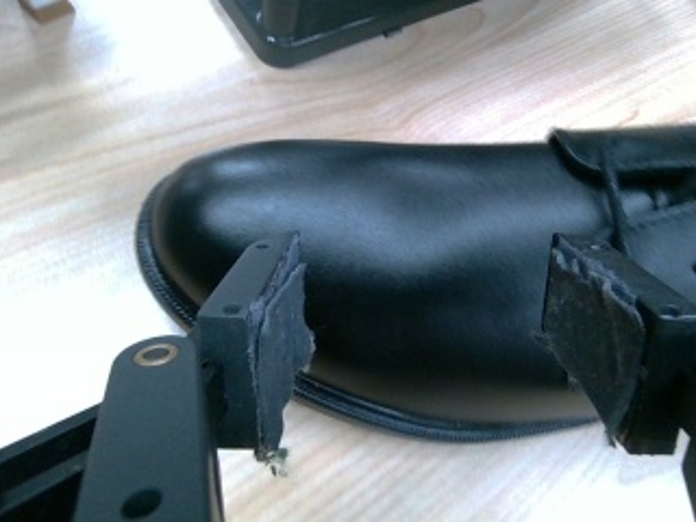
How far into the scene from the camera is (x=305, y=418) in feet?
0.553

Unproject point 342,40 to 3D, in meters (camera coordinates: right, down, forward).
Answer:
(-0.002, -0.105, 0.224)

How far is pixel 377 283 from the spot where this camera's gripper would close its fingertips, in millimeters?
31

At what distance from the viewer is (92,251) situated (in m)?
0.175

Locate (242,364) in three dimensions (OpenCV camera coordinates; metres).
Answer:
(-0.016, 0.016, 0.074)

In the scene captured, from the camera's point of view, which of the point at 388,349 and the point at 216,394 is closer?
the point at 216,394

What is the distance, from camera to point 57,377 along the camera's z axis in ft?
0.523

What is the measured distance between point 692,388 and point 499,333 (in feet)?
0.256

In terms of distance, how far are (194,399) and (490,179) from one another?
0.409 feet

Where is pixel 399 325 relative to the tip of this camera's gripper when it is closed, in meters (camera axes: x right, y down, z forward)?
(-0.001, 0.018, 0.039)

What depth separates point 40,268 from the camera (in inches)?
6.70

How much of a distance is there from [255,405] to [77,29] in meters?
0.204

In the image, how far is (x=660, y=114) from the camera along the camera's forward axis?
258 mm

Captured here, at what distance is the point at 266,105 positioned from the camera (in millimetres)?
210

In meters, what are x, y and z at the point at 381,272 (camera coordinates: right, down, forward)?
(0.010, 0.004, 0.141)

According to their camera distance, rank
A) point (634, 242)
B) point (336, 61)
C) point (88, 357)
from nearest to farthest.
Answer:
point (634, 242), point (88, 357), point (336, 61)

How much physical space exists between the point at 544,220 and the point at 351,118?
0.348ft

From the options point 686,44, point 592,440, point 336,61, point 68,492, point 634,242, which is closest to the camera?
point 68,492

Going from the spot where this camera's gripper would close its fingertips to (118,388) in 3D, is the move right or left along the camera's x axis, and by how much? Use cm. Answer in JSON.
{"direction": "left", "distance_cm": 4.8}

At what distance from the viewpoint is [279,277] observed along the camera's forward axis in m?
0.091

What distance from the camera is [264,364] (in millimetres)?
79

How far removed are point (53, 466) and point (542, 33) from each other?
0.963 feet

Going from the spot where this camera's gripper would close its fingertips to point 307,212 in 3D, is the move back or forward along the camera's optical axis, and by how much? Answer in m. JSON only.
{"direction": "forward", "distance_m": 0.037}

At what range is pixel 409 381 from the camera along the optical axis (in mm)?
155

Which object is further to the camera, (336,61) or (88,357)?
(336,61)

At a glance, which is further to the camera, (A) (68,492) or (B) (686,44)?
(B) (686,44)

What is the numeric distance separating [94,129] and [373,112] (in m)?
0.116
